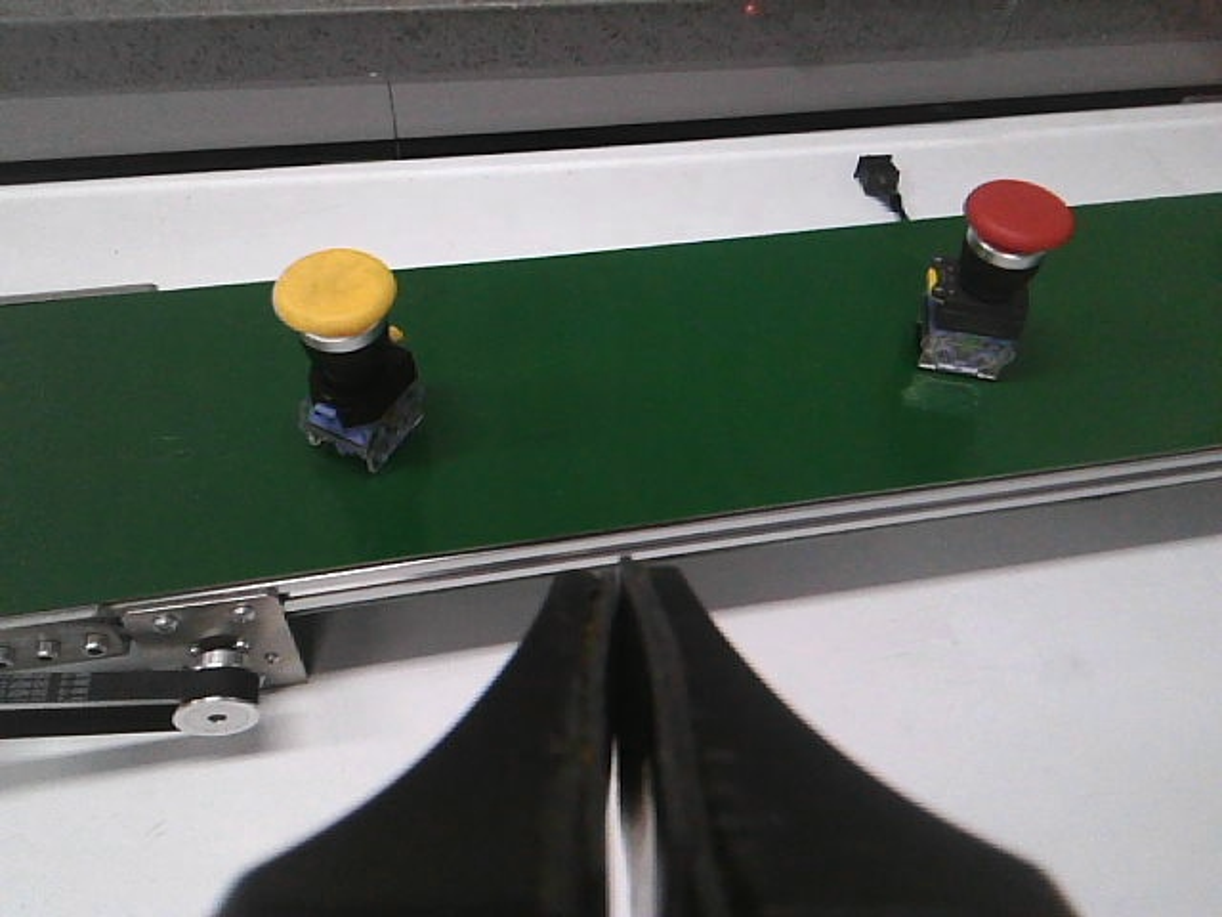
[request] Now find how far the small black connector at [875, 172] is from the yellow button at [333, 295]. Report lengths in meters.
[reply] Looks like 0.394 m.
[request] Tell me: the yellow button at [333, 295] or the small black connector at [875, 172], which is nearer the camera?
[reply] The yellow button is closer.
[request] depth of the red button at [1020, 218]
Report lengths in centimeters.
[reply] It's roughly 33.7 cm from the lens.
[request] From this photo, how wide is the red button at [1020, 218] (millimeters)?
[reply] About 37 mm, judging by the image.
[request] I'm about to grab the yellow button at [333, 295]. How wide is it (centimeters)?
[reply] I'd estimate 3.7 cm.
